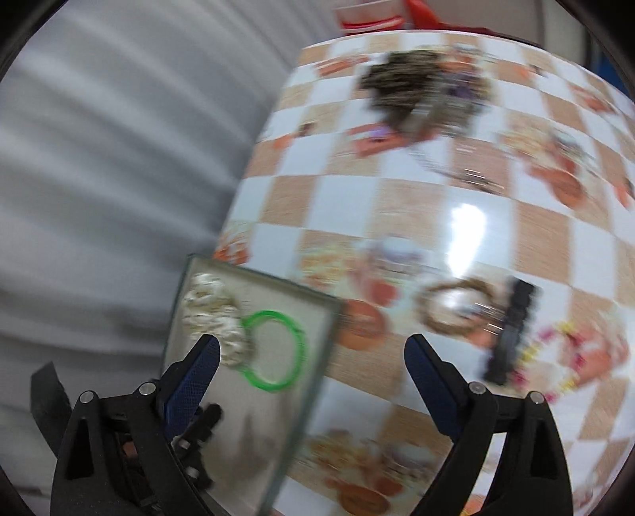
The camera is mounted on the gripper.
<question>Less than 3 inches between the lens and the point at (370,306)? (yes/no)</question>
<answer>No</answer>
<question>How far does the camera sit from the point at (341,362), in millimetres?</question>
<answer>198 millimetres</answer>
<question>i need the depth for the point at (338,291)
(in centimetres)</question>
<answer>21.6 centimetres</answer>
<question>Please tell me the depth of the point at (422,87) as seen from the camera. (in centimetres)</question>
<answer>17.9 centimetres</answer>
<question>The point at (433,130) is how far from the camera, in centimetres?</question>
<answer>20.0 centimetres</answer>
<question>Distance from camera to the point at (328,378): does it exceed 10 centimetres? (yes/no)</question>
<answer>Yes</answer>
